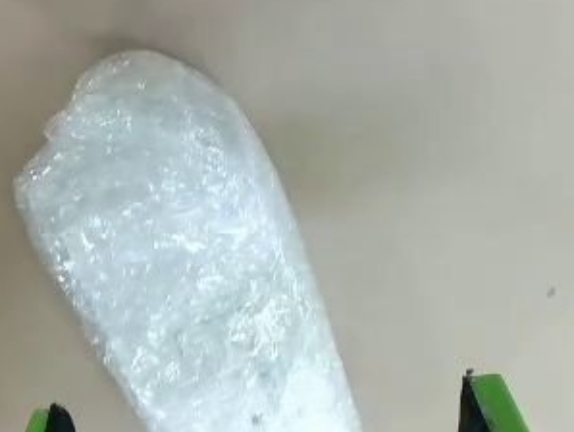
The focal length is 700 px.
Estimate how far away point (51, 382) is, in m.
0.252
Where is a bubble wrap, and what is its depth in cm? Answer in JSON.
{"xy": [151, 201], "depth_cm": 14.8}
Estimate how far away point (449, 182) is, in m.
0.240
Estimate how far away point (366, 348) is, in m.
0.262
